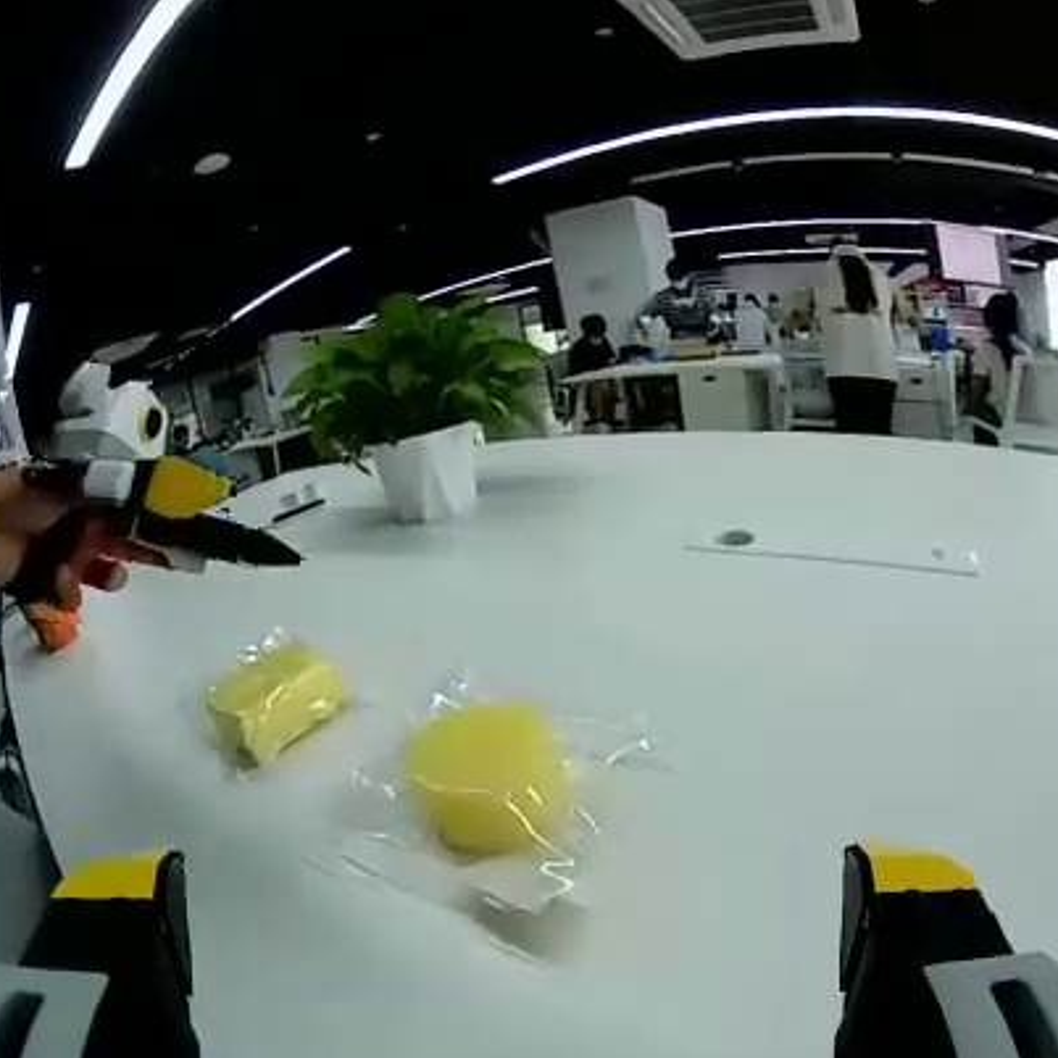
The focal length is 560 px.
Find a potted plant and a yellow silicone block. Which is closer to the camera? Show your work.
Potted plant: pixel (361, 411), depth ≈ 71.6 cm
Yellow silicone block: pixel (485, 767), depth ≈ 25.2 cm
Compare the depths: 25.2 < 71.6
Closer: yellow silicone block
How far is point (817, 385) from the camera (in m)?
2.571
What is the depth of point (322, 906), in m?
0.234
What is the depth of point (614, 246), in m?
4.707
